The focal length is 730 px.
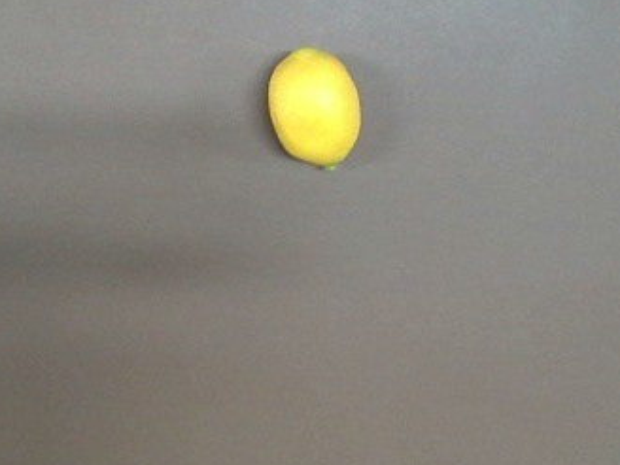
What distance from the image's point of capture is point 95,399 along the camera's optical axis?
0.593 metres

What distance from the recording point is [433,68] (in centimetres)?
54.5

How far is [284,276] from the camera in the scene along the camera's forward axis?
0.576m

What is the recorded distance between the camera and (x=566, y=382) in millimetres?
602

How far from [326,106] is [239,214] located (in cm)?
11.5

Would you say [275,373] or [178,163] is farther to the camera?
[275,373]

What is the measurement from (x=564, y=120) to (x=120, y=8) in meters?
0.338

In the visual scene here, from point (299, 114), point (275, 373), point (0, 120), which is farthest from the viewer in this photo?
point (275, 373)

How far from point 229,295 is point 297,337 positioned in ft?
0.210

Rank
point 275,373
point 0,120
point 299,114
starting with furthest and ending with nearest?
1. point 275,373
2. point 0,120
3. point 299,114

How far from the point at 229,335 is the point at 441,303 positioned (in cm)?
16.9

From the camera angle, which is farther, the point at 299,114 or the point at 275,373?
the point at 275,373

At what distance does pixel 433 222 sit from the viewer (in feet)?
1.870

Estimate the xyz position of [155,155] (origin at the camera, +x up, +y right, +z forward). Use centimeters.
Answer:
(5.9, -11.8, 55.3)

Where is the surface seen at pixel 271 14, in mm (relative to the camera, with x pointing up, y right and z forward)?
(159, -29, 532)

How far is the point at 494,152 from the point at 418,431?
23.4cm

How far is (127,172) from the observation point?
555mm

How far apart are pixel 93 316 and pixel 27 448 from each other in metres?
0.135

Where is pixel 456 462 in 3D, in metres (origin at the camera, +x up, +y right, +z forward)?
(-0.190, 0.120, 0.614)

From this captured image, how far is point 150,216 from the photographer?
1.846 ft

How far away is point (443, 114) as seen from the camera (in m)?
0.553

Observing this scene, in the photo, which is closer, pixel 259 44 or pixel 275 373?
pixel 259 44

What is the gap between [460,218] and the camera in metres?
0.570
